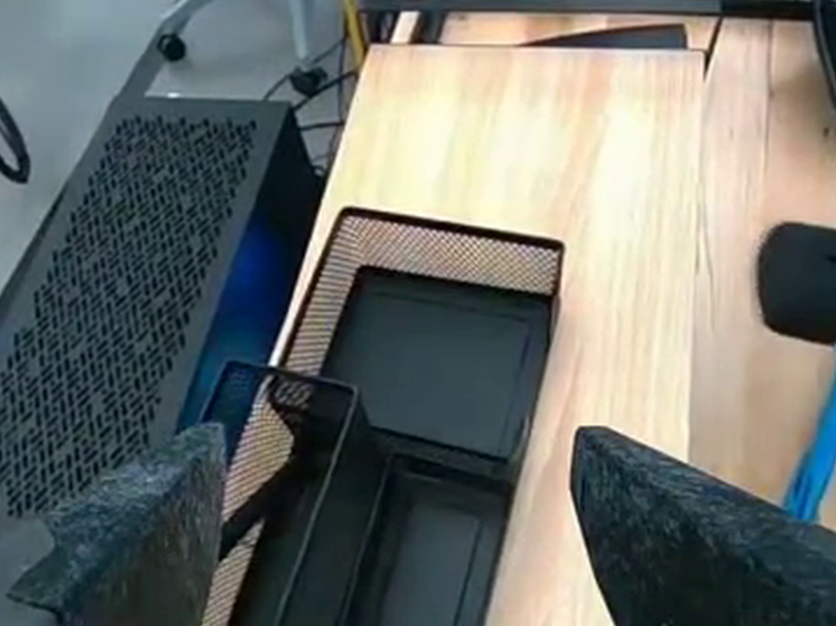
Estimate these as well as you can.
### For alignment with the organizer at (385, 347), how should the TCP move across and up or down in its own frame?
0.5 inches right, then 3.1 inches down.

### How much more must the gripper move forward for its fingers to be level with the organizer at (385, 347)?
9.8 inches.

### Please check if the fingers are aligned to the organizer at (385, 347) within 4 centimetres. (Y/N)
N.

